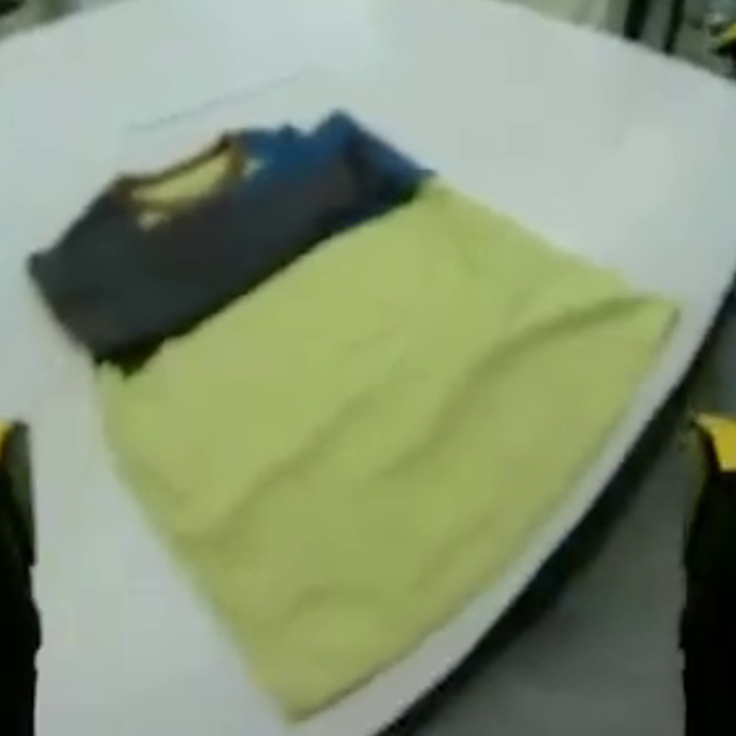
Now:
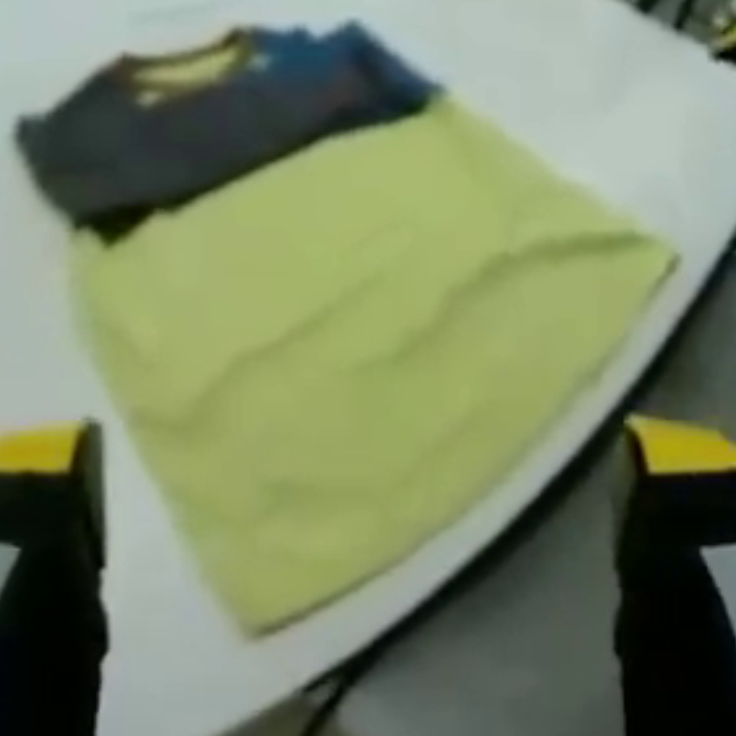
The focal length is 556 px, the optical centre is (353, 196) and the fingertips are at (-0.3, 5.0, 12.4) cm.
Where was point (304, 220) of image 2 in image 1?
[307, 332]
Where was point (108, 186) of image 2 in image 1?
[119, 316]
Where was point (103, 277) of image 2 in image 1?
[126, 411]
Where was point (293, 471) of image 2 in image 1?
[320, 574]
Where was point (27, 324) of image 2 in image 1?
[63, 460]
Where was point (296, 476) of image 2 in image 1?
[323, 578]
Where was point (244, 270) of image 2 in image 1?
[255, 389]
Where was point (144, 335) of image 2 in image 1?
[172, 464]
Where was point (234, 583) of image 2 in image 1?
[276, 676]
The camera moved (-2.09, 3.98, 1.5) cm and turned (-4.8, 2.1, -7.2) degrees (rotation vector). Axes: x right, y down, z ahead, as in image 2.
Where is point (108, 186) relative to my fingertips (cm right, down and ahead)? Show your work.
Same point in image 1: (119, 316)
Lens distortion: too large to triangulate
Estimated depth ~ 33.6 cm
Right of the camera ~ -15.9 cm
Down from the camera ~ -0.7 cm
From the fingertips = (right, down, depth) - fingertips = (-15.9, -0.7, 33.6) - (-0.3, 5.0, 12.4) = (-15.6, -5.7, 21.2) cm
Would the fingertips close on that exact spot? no
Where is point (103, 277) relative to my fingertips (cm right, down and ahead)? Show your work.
Same point in image 1: (126, 411)
Lens distortion: too large to triangulate
Estimated depth ~ 29.1 cm
Right of the camera ~ -14.2 cm
Down from the camera ~ 4.6 cm
From the fingertips = (right, down, depth) - fingertips = (-14.2, 4.6, 29.1) - (-0.3, 5.0, 12.4) = (-13.9, -0.4, 16.7) cm
Would the fingertips close on that exact spot? no
